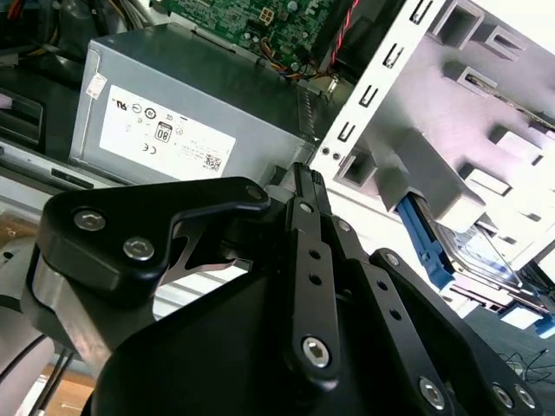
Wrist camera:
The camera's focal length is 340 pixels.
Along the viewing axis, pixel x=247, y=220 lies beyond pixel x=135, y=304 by four centimetres.
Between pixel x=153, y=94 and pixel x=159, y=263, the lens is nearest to pixel x=159, y=263.
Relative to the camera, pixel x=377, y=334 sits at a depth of eight centimetres.
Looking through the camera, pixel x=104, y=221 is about eight centimetres away.
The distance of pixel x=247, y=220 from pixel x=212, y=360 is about five centimetres.
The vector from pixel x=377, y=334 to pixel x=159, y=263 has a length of five centimetres.
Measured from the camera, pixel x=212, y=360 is six centimetres away.
